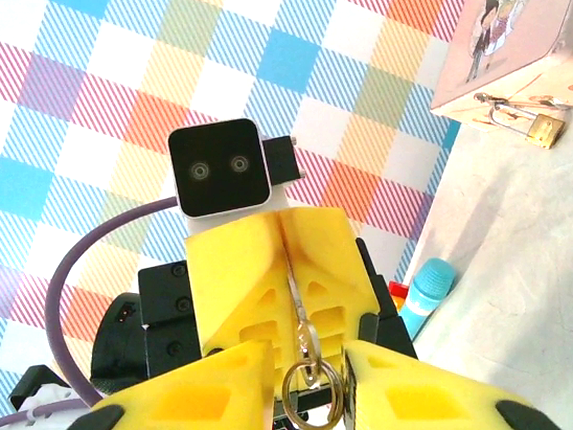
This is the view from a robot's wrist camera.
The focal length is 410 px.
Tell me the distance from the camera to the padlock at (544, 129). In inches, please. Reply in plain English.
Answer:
Close to 16.0 in.
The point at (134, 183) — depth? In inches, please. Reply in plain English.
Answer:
27.6 in, roughly.
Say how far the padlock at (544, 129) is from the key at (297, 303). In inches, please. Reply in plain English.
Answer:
Just about 16.4 in.
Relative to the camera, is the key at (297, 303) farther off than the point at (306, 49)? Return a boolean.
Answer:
False
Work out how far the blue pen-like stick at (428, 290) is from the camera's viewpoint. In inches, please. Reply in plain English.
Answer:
Roughly 19.9 in from the viewpoint.
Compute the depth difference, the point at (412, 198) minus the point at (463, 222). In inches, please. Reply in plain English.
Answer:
Around 7.4 in, I think.
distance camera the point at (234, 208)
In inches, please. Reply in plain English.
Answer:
Roughly 7.4 in from the viewpoint.
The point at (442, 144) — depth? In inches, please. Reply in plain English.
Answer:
28.4 in from the camera.
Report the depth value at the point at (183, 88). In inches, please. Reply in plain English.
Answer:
27.0 in, roughly.
